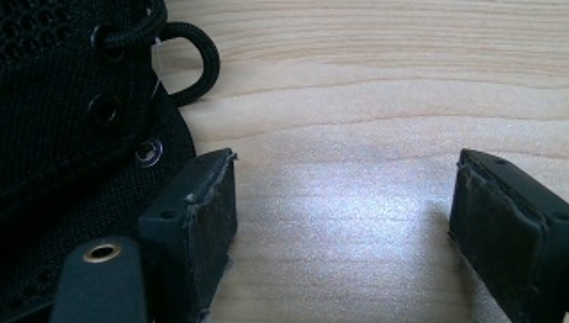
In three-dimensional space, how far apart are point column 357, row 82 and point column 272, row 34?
About 4.0 centimeters
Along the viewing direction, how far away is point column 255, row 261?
About 10.9 centimeters
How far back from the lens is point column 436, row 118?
About 12.7 centimeters
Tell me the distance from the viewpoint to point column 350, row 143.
About 12.4 centimeters
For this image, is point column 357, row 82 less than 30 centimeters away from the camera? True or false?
True
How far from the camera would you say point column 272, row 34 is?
About 15.0 centimeters
